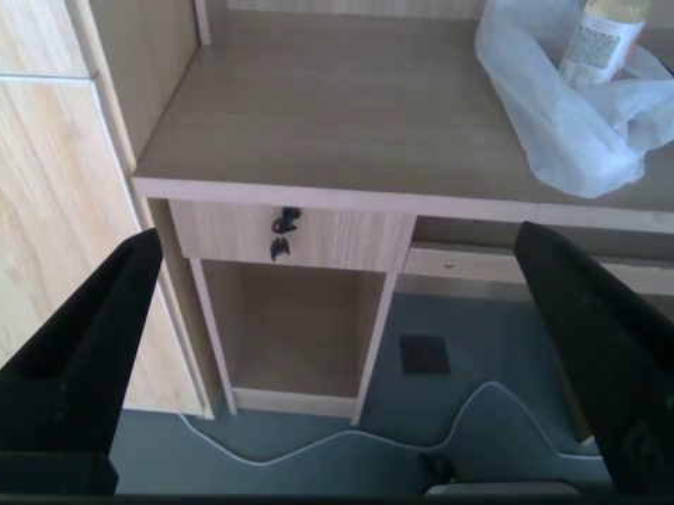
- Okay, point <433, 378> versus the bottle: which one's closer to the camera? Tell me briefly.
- It's the bottle.
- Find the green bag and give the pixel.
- I can't answer that: there isn't a green bag in the photo.
